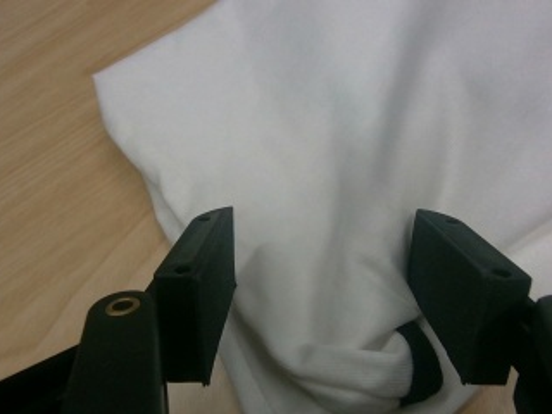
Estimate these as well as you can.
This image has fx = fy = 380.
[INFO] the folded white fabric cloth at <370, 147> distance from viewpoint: 129 mm.
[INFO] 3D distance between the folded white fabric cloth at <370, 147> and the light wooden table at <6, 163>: 154 mm.
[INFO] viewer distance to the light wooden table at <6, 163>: 165 mm.
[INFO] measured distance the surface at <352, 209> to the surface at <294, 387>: 54 mm.
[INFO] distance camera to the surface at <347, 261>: 95 mm.
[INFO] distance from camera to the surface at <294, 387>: 100 mm.
